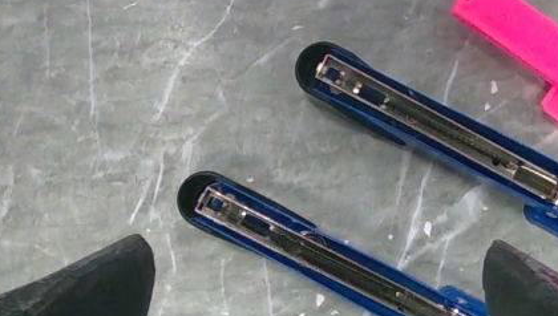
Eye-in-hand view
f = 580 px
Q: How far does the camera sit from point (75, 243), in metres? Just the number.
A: 0.307
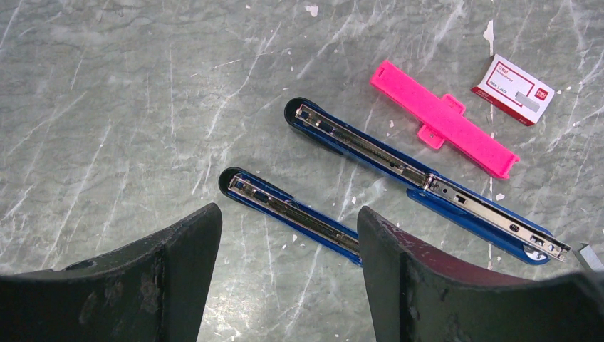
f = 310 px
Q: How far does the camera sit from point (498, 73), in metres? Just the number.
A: 0.291
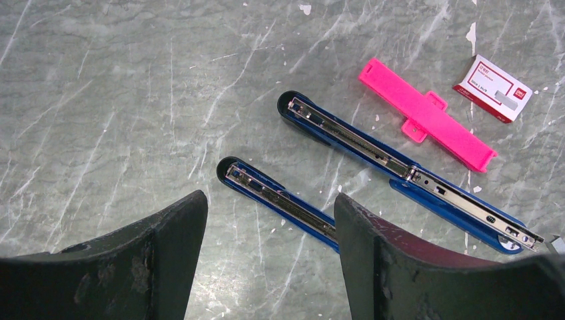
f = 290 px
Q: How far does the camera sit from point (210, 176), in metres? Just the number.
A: 0.293
